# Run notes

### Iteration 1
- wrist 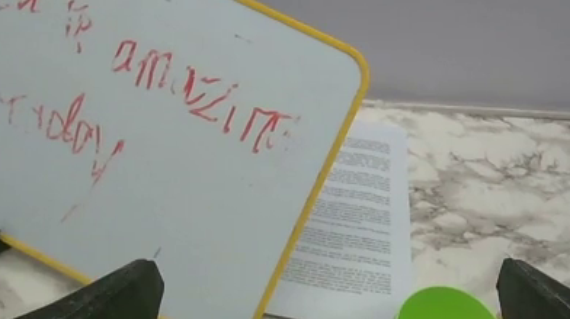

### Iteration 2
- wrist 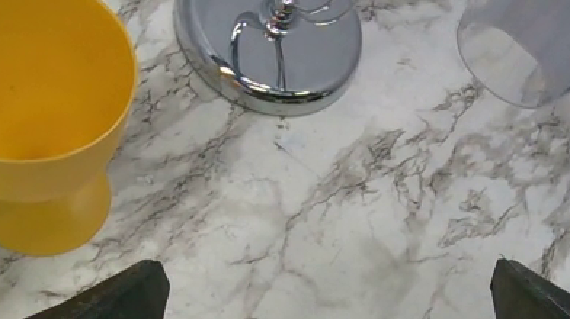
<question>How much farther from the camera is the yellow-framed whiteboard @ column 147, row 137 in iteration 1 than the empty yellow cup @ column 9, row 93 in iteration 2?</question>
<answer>19.5 cm</answer>
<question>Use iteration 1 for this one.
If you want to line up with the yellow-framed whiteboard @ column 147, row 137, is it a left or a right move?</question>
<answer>left</answer>
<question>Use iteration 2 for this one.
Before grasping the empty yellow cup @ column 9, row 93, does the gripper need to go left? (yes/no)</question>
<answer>yes</answer>
